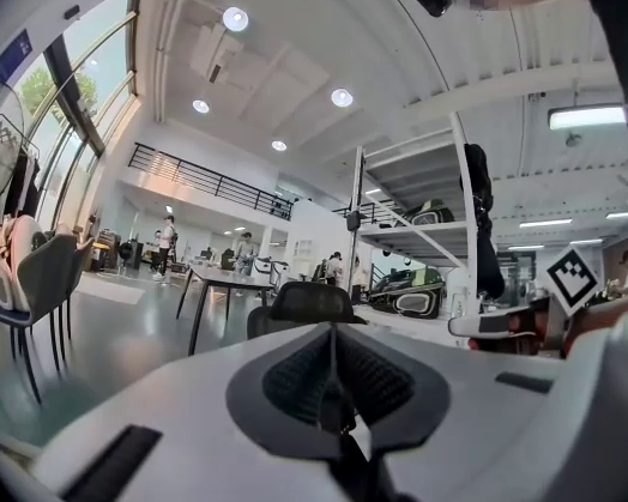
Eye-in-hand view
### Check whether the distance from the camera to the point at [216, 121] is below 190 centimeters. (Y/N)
N.

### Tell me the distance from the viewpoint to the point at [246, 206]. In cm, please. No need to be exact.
The camera's distance to the point at [246, 206] comes out to 613 centimeters.

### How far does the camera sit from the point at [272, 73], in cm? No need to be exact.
The depth of the point at [272, 73] is 317 centimeters.

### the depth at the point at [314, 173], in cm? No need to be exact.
Seen from the camera, the point at [314, 173] lies at a depth of 698 centimeters.

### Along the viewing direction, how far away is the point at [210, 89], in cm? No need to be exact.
The distance from the camera to the point at [210, 89] is 349 centimeters.

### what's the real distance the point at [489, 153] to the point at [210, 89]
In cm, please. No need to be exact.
In the real scene, the point at [489, 153] and the point at [210, 89] are separated by 640 centimeters, point to point.

